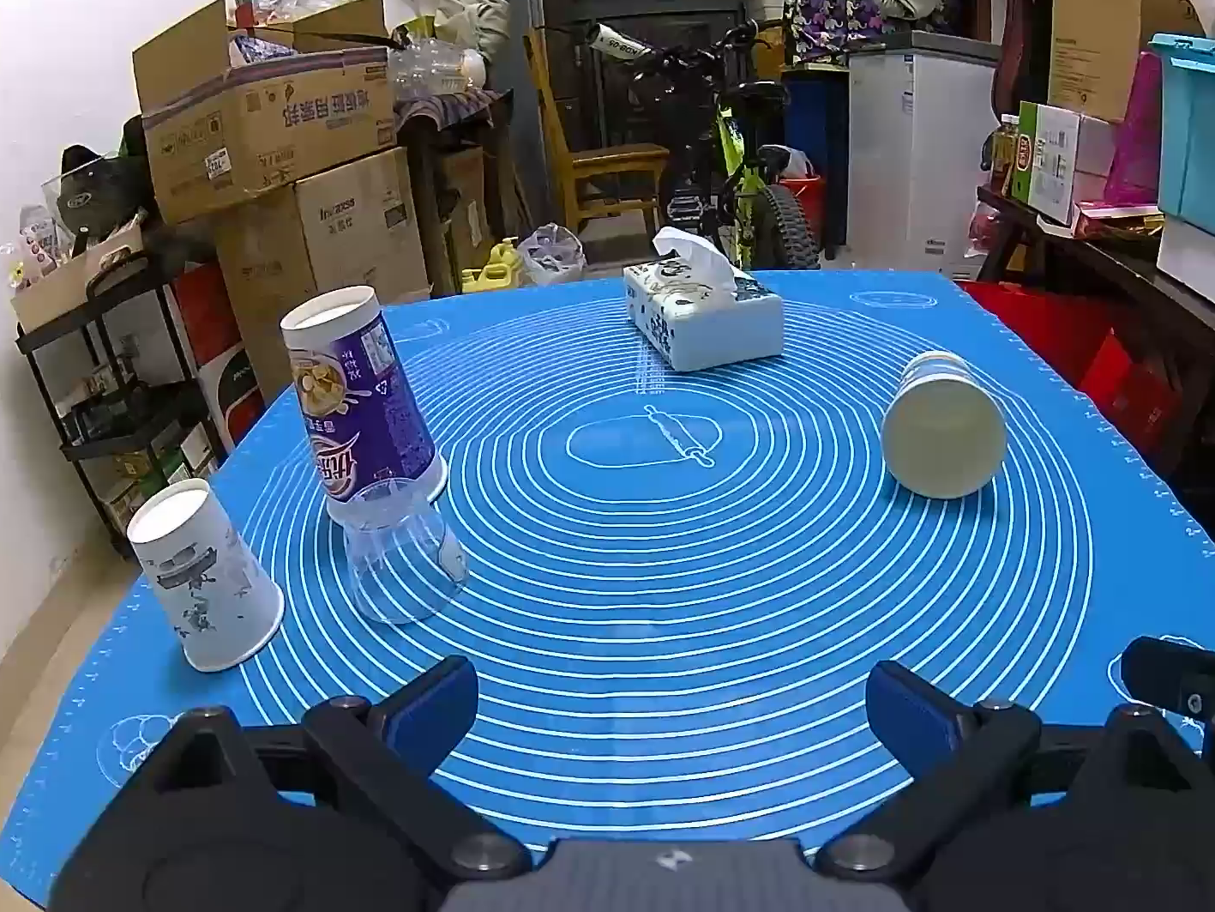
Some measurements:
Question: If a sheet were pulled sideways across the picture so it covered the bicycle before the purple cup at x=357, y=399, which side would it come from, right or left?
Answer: right

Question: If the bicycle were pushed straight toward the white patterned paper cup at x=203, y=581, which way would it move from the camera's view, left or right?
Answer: left

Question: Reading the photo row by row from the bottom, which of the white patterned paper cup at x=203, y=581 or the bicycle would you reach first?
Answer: the white patterned paper cup

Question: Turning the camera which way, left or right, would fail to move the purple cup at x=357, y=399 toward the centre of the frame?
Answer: right

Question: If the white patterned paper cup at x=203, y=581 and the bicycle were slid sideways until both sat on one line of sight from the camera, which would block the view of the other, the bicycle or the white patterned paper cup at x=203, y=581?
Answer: the white patterned paper cup

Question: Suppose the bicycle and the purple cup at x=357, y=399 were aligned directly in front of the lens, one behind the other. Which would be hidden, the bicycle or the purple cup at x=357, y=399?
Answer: the bicycle

